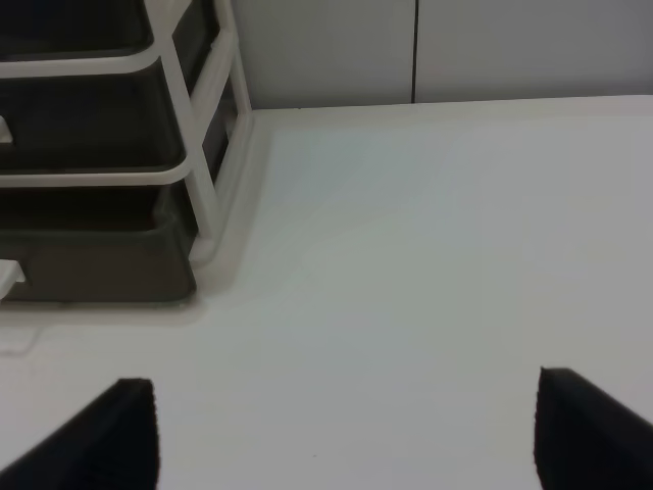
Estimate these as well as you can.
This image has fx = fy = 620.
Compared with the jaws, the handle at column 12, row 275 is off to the left.
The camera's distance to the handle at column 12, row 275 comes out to 461 millimeters.
